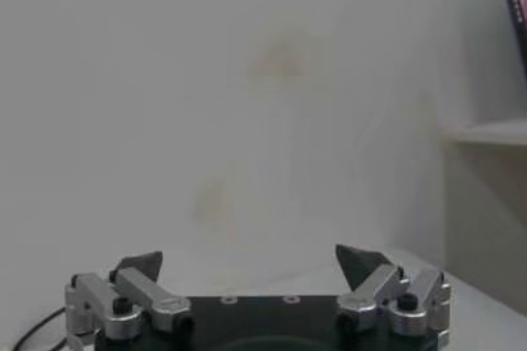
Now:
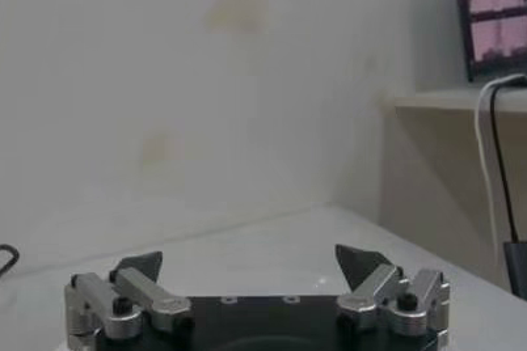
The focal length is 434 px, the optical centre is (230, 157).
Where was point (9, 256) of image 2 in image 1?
hidden
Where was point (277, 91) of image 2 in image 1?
[328, 136]
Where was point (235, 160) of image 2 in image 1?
[290, 209]
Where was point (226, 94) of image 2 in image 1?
[277, 144]
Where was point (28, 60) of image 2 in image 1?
[87, 129]
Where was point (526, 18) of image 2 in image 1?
out of view
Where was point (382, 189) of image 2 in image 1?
[449, 228]
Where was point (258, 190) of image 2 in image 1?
[317, 238]
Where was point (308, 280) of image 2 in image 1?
hidden
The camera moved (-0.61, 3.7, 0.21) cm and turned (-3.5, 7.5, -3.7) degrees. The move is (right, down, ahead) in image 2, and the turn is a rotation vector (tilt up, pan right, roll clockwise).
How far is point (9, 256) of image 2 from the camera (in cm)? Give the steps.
Match in image 1: hidden, so can't triangulate
Depth ≈ 60.2 cm
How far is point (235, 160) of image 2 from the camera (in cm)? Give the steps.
Match in image 1: (290, 209)
Lens distortion: small
Without the rotation = (290, 209) rotated by (3.5, -7.5, 3.7) degrees = (230, 184)
Parallax in y = 184 − 160 = 24 px
Pixels from centre = 184 − 157 = 27 px
Depth = (focal length × move down − pixels from centre × move ahead) ÷ parallax = (434 × 3.7 − 27 × 0.21) ÷ 24 = (1605.8 − 5.67) ÷ 24 = 1600.13 ÷ 24 = 66.7 cm
